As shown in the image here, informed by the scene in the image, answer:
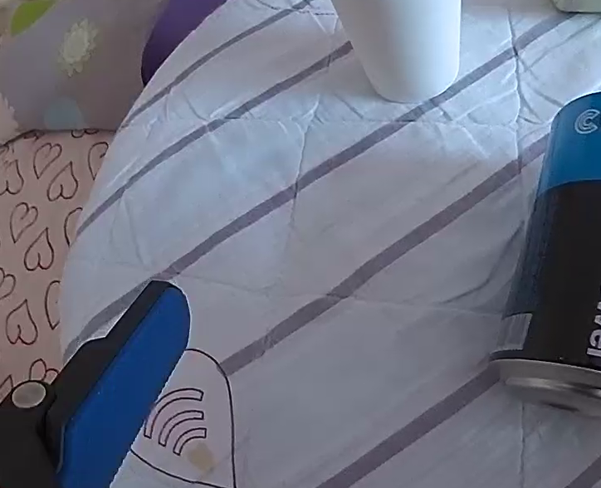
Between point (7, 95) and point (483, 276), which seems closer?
point (483, 276)

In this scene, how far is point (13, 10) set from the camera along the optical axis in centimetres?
115.9

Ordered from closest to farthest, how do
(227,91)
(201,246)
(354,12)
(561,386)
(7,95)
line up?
(561,386), (354,12), (201,246), (227,91), (7,95)

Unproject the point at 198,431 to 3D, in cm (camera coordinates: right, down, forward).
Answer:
(-4.7, 8.3, 21.4)

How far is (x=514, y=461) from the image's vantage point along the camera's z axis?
0.562 feet

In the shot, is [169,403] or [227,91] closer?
[169,403]

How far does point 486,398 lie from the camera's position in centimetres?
18.5

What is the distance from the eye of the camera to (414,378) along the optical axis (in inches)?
7.79

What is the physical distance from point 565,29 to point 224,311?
24.3 centimetres

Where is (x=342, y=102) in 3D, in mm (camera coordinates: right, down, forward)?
(22, -77, 273)

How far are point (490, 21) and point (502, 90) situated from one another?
0.058m

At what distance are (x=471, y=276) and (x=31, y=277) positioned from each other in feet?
2.955

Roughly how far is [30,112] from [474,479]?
114.9 centimetres

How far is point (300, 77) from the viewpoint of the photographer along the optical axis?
0.955 feet

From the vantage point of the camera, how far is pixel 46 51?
97.0 cm

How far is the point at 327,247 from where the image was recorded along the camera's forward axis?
0.236 m

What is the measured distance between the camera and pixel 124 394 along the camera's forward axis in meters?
0.092

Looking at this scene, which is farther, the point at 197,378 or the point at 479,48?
the point at 479,48

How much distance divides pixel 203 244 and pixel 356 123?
10.2 centimetres

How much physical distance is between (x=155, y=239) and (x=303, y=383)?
0.367ft

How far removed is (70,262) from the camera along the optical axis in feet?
0.942

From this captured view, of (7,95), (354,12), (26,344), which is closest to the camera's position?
(354,12)

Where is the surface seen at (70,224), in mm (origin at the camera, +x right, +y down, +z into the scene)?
(-440, -18, 908)
